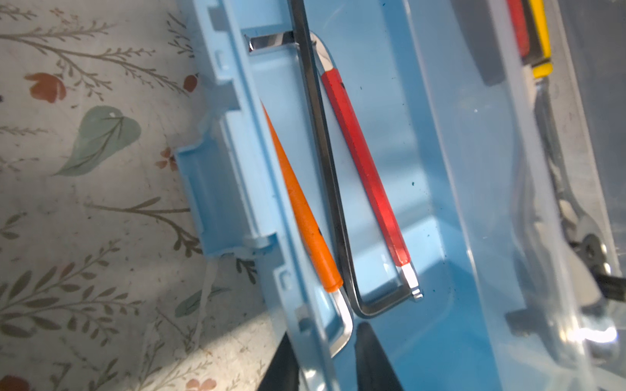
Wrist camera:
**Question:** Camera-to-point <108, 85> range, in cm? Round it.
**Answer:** Point <108, 85> has a depth from the camera of 12 centimeters.

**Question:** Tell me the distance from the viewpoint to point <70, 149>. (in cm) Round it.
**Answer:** Point <70, 149> appears at a camera distance of 11 centimeters.

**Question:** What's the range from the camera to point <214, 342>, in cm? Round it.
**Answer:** The camera sees point <214, 342> at a depth of 13 centimeters.

